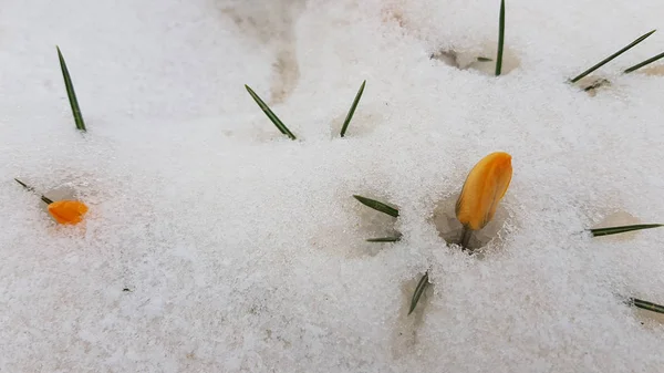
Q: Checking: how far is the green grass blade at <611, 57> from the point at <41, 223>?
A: 248 millimeters
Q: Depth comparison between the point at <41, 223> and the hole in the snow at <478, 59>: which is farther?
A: the hole in the snow at <478, 59>
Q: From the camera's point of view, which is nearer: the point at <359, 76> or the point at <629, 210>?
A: the point at <629, 210>
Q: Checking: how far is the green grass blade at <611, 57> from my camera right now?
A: 271 millimeters
